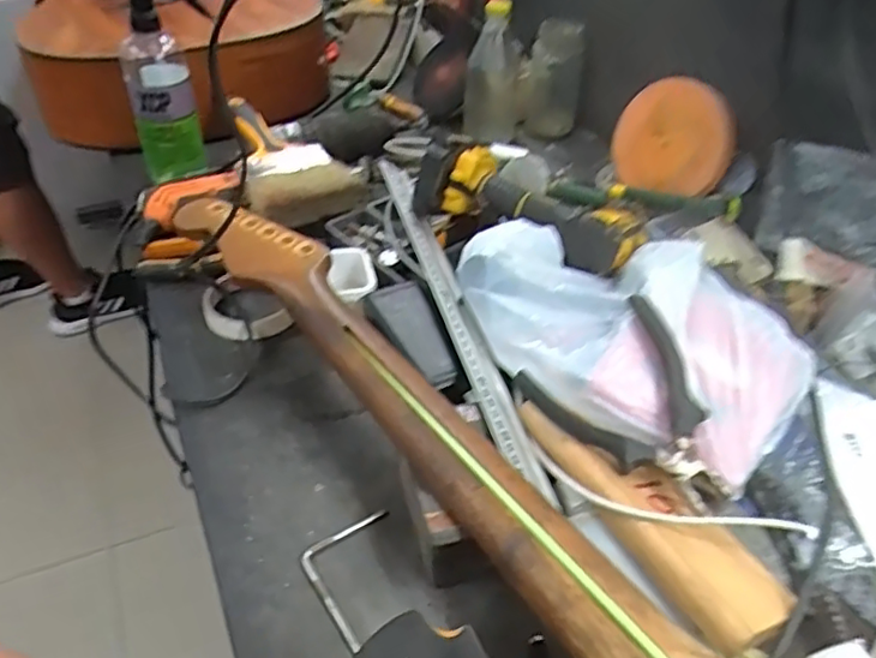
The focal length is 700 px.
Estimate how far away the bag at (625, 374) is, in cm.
53.1
